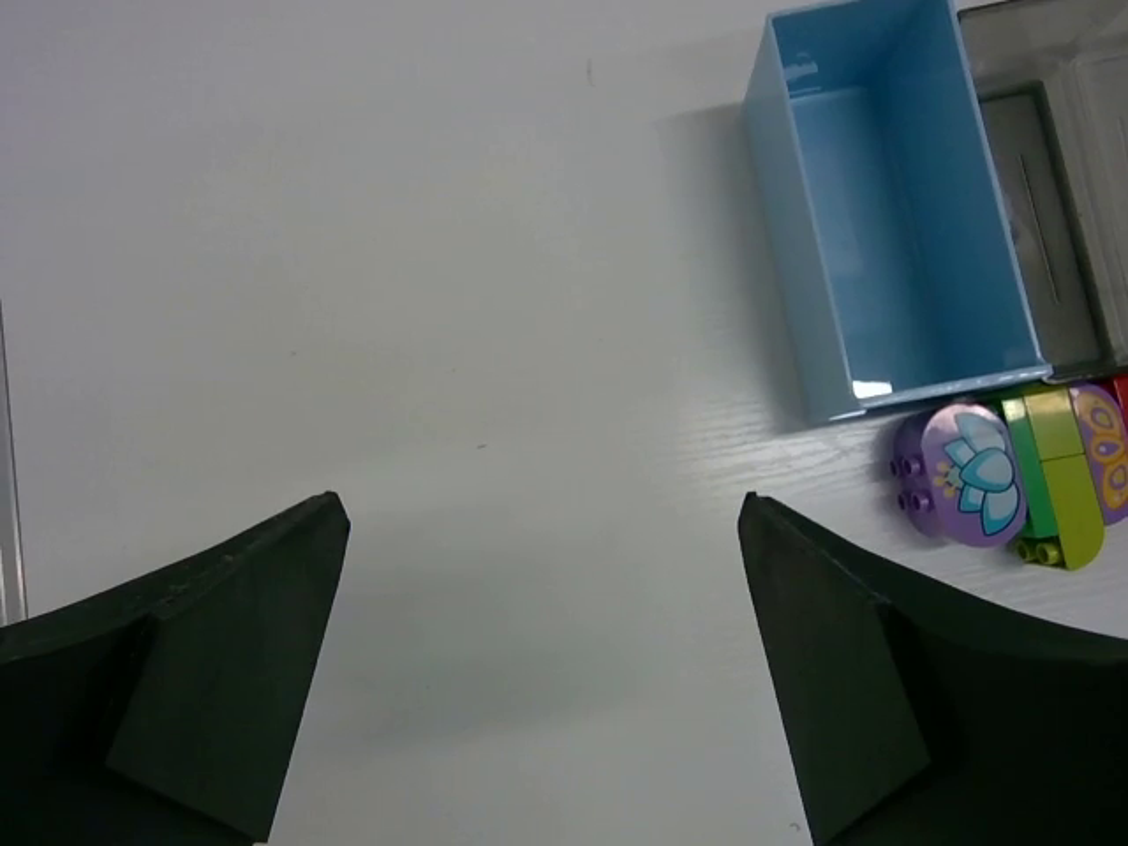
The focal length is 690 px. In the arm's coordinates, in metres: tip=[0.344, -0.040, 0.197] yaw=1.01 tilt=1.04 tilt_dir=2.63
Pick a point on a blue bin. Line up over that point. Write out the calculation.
Blue bin: at (875, 171)
Where the gripper would land: (587, 525)
Error right in the image ≈ 0.146 m
Error up in the image ≈ 0.171 m
Image right, in the arm's axes = (cos(yaw), sin(yaw)) = (cos(1.01), sin(1.01)) = (0.532, 0.847)
Image up, in the arm's axes = (-sin(yaw), cos(yaw)) = (-0.847, 0.532)
Move = error right × image right + error up × image up = 0.146 × (0.532, 0.847) + 0.171 × (-0.847, 0.532) = (-0.067, 0.215) m
New position = tip + move = (0.344, -0.040) + (-0.067, 0.215) = (0.277, 0.175) m
Distance to move = √((-0.067)² + 0.215²) = 0.225 m
Already lined up (within 0.02 m)? 0.225 ≥ 0.02, so no
